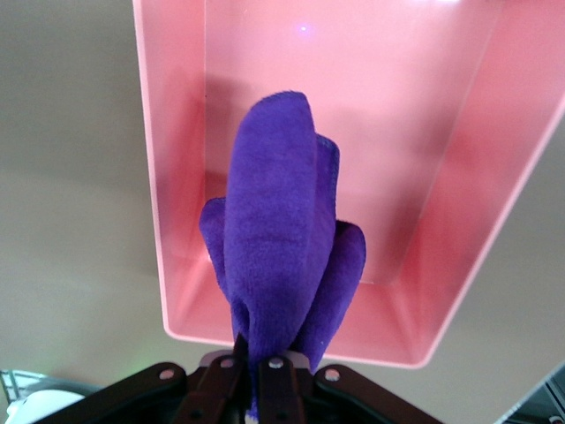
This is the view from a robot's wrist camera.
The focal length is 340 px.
Find the pink bin and give the pixel. (441, 177)
Any cloth in view? yep
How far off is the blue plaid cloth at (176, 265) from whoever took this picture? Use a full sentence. I'd need a view that shows the blue plaid cloth, and this one doesn't.
